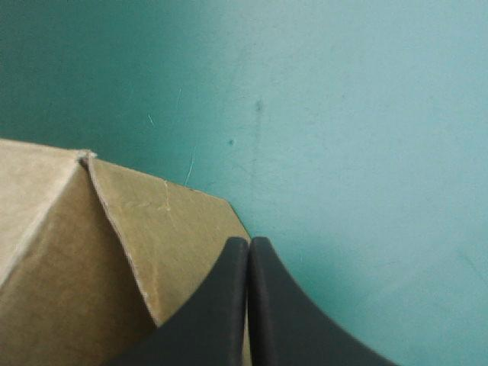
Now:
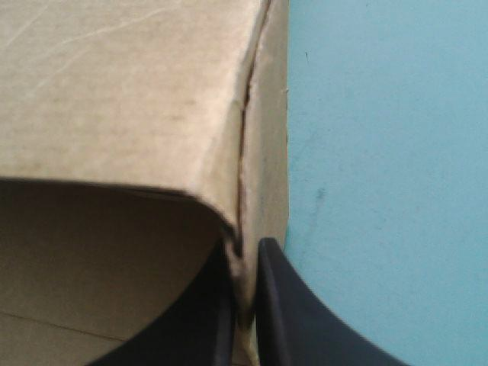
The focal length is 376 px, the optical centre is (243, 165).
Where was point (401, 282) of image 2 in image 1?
[337, 163]
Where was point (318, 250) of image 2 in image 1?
[266, 155]
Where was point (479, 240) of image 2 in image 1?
[399, 110]
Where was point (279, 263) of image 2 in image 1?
on the gripper
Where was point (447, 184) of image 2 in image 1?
[367, 66]
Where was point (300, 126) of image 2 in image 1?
[229, 45]
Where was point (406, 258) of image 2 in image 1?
[340, 141]
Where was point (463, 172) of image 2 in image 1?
[380, 51]
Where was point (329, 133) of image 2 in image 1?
[256, 45]
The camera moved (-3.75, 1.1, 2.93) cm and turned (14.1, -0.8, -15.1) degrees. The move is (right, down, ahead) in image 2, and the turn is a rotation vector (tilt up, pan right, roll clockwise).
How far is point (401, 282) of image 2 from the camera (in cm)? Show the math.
In image 1: (337, 163)
Lens distortion: small
Corrected for the turn = (337, 163) rotated by (-14.1, 0.8, 15.1) degrees = (331, 283)
Shift in x = 331 - 401 = -70 px
Pixels from centre = 331 - 243 = 88 px
Depth = (focal length * move right - pixels from centre * move ahead) / shift = (376 * (-3.75) - 88 * 2.93) / (-70) = (-1410 - 257.84) / (-70) = -1667.84 / (-70) = 23.8 cm
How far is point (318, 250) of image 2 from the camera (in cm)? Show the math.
In image 1: (266, 155)
Lens distortion: small
Corrected for the turn = (266, 155) rotated by (-14.1, 0.8, 15.1) degrees = (261, 255)
Shift in x = 261 - 318 = -57 px
Pixels from centre = 261 - 243 = 18 px
Depth = (focal length * move right - pixels from centre * move ahead) / shift = (376 * (-3.75) - 18 * 2.93) / (-57) = (-1410 - 52.74) / (-57) = -1462.74 / (-57) = 25.7 cm
